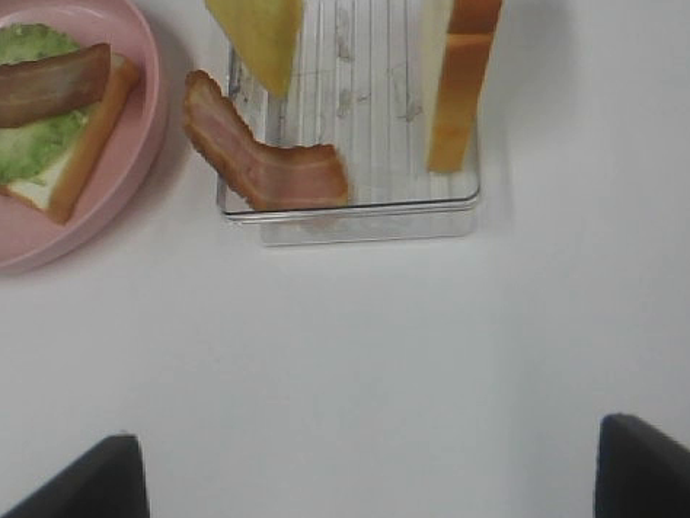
> Someone named the side of the pinched strip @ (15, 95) that the cheese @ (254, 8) is on and got it right. Which side did they name, right or left?
right
> If the cheese and the pinched strip were packed in a box in reverse order from how the photo shows them, which side would the cheese be on, right or left?
left
> Suppose the image is a map with north at the top. Is the cheese north of the pinched strip?
yes
> If this photo were flipped upside down, would the pinched strip appear above the cheese?
yes
